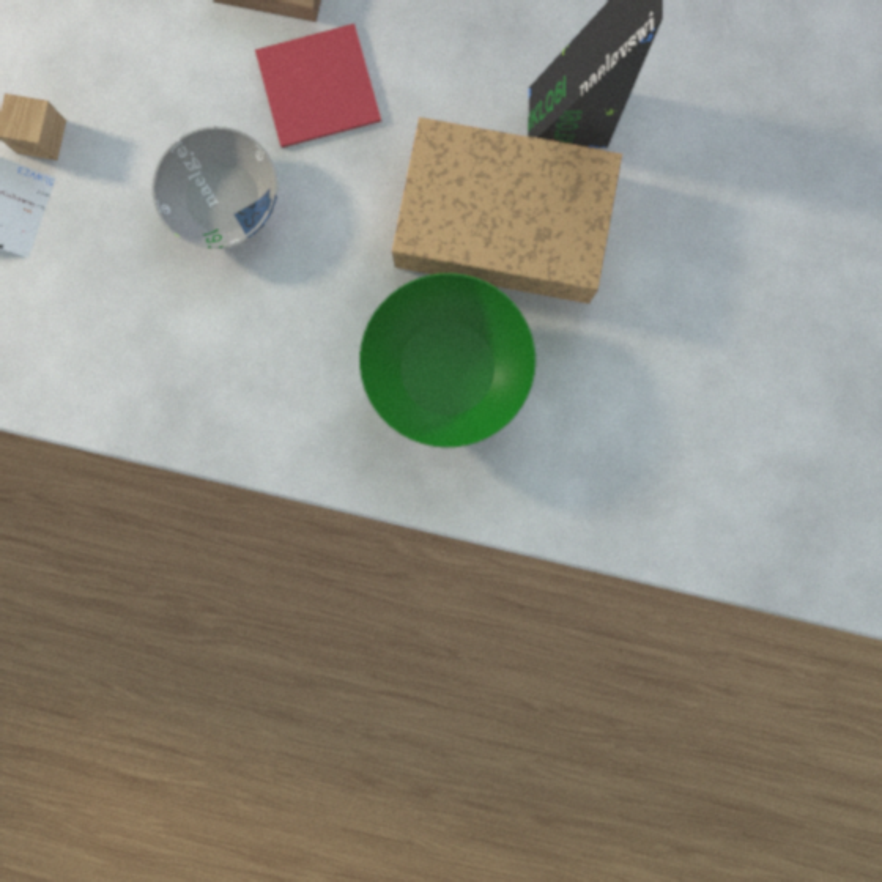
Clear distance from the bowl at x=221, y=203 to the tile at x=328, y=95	0.019 metres
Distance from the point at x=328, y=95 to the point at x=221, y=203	0.104 metres
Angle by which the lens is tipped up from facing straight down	5 degrees
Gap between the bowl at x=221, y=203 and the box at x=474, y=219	0.081 metres
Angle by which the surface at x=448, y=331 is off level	0 degrees
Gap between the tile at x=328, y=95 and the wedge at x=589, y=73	0.099 metres
